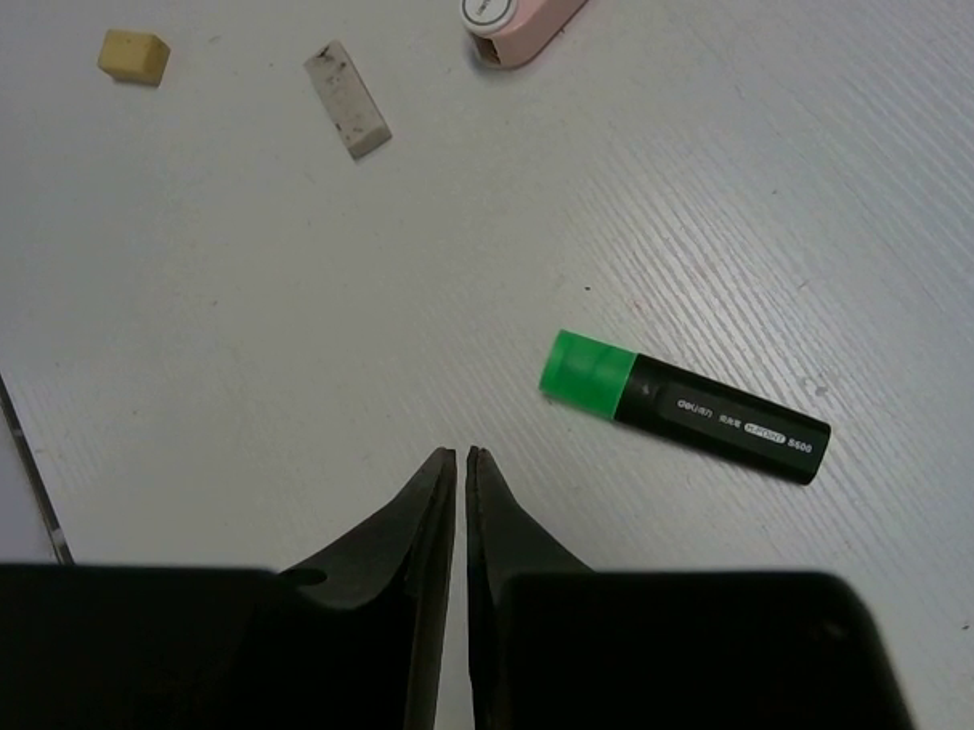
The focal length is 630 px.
What's the horizontal offset of the tan block at pixel 132,56 from the tool tip in this view?
Answer: My estimate is 18.5 cm left.
How far past the fingertips, in the pointing direction, is the tan block at pixel 132,56?
Answer: 26.6 cm in the pointing direction.
What is the distance that the fingertips are from the small grey block at pixel 339,87?
Answer: About 22.5 cm from the small grey block at pixel 339,87.
Forward gap along the gripper's axis between gripper tips and the green-capped marker at pixel 613,384?
Answer: About 7.1 cm, forward only.
Work out how far left or right the green-capped marker at pixel 613,384 is from the claw.
Answer: Approximately 5.3 cm right.
